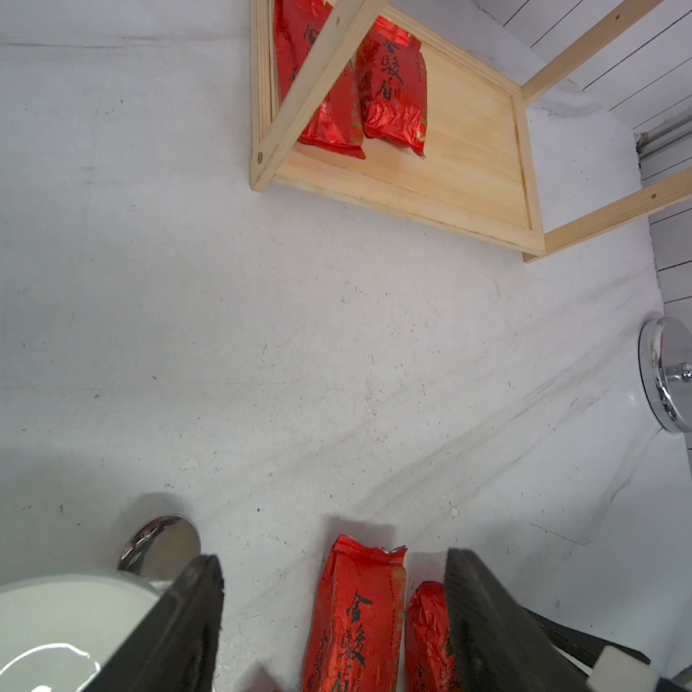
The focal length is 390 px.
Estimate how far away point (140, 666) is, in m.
0.060
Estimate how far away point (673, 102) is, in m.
0.599
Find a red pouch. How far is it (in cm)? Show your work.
Pixel: (352, 654)
Opposite edges: (314, 612), (402, 623)
Size in the image = sqrt((402 - 314)^2 + (623 - 612)^2) = 89 px
Physical size ≈ 5.3 cm
Depth = focal length * physical size / size in the image = 390 * 5.3 / 89 = 23.2 cm
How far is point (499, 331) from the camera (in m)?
0.370
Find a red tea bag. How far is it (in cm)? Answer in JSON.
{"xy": [391, 70], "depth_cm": 27.7}
